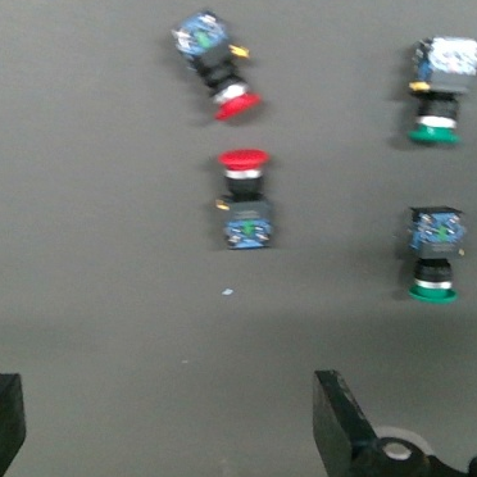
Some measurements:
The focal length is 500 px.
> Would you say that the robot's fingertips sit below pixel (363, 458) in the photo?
No.
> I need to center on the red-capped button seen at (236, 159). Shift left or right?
Right.
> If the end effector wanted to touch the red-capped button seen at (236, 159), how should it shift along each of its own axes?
Right 3.7 cm / up 8.7 cm / forward 23.1 cm.
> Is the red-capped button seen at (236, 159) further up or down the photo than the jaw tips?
Up.
